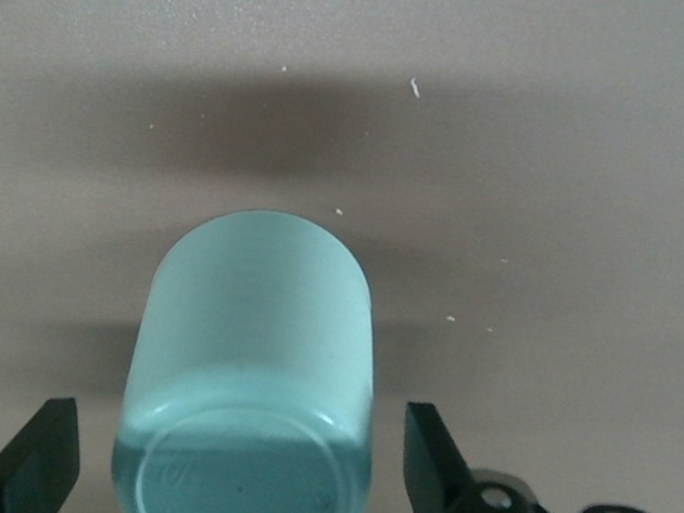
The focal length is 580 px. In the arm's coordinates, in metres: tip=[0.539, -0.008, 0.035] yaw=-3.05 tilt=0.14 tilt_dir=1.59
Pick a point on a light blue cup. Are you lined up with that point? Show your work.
Light blue cup: pixel (243, 448)
Spot straight below the gripper: (247, 418)
Error right in the image ≈ 0.003 m
Error up in the image ≈ 0.025 m, ignoring height (the point only appears below the landing spot because of the viewpoint)
Image right, in the arm's axes = (cos(yaw), sin(yaw)) = (cos(-3.05), sin(-3.05)) = (-0.996, -0.091)
Image up, in the arm's axes = (-sin(yaw), cos(yaw)) = (0.091, -0.996)
Move = error right × image right + error up × image up = 0.003 × (-0.996, -0.091) + 0.025 × (0.091, -0.996) = (-0.001, -0.025) m
Goal = tip + move = (0.539, -0.008) + (-0.001, -0.025) = (0.538, -0.033) m
Distance to move = √((-0.001)² + (-0.025)²) = 0.025 m
Lined up (within 0.02 m)? 0.025 ≥ 0.02, so no
